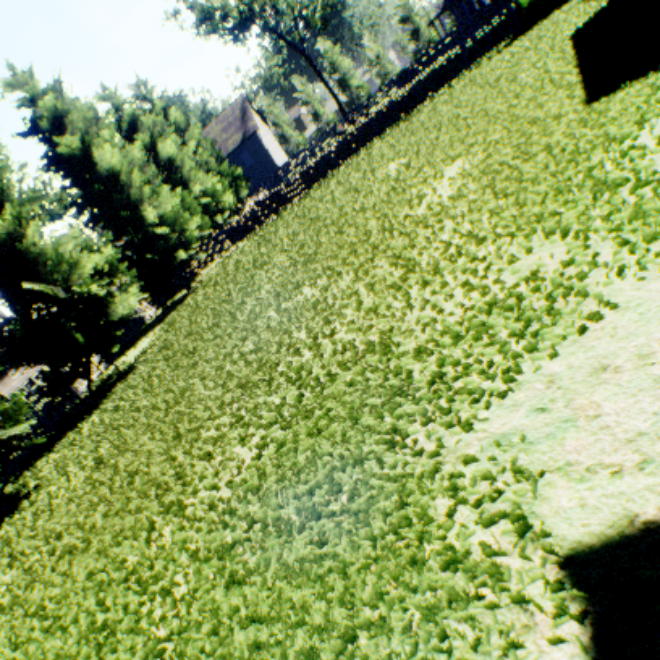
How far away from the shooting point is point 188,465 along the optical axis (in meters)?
7.05

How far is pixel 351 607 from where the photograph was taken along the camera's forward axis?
3275mm

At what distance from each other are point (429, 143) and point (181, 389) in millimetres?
11181

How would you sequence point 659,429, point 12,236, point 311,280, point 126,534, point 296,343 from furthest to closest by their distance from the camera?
1. point 12,236
2. point 311,280
3. point 296,343
4. point 126,534
5. point 659,429

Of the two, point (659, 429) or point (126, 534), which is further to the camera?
point (126, 534)

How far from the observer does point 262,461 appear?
5802 millimetres

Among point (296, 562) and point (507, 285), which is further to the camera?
point (507, 285)

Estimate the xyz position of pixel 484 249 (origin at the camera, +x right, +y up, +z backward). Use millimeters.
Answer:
(1972, 994, -7092)

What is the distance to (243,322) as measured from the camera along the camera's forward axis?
12.5 metres

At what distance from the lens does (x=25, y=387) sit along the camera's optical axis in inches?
1357

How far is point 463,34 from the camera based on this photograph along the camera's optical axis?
168ft

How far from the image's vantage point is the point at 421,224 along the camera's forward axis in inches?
396

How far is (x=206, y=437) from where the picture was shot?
743 cm

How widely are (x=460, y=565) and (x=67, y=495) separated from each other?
9.27m

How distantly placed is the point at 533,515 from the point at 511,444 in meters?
0.71

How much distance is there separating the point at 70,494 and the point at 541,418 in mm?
9086

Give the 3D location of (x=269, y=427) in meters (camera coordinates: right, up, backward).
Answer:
(-0.79, -1.26, -6.43)

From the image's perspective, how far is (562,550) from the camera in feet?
9.29

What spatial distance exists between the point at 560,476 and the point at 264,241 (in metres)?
21.2

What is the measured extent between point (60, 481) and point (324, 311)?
727 centimetres

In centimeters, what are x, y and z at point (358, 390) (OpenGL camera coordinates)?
(30, -70, -584)

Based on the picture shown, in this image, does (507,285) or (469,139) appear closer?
(507,285)

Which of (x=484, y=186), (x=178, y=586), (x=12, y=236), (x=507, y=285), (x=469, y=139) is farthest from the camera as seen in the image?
(x=12, y=236)
